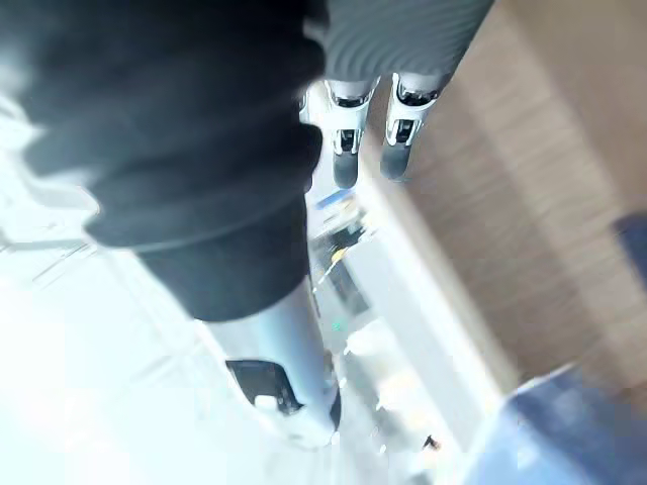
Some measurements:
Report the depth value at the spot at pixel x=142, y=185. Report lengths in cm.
5.4 cm
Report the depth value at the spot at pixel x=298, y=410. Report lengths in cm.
8.4 cm
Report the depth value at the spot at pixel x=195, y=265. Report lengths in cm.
6.5 cm
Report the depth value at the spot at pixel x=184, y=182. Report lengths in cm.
5.5 cm
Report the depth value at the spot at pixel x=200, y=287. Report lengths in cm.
6.7 cm
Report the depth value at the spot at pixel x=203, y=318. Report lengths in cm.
7.1 cm
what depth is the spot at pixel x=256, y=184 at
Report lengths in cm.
6.3 cm
